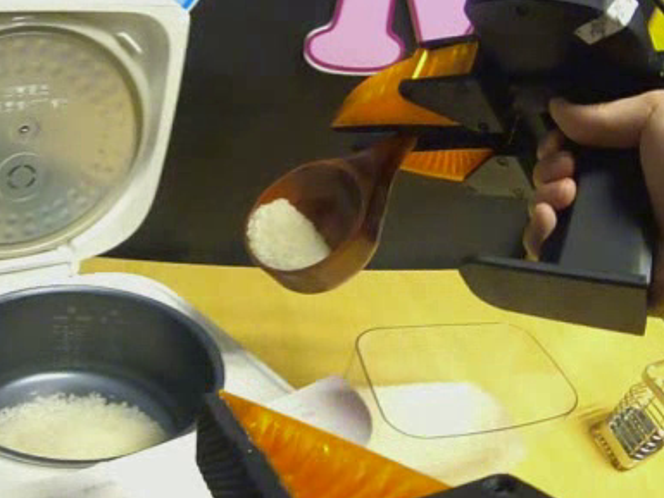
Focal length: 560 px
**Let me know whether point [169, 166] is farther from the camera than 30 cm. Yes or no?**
yes

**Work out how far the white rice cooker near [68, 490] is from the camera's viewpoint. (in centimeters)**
roughly 19.8 cm

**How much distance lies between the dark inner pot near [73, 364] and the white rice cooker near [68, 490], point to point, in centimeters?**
roughly 26.9 cm

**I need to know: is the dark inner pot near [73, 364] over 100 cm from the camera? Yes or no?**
no

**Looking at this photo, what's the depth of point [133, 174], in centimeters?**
roughly 41.8 cm

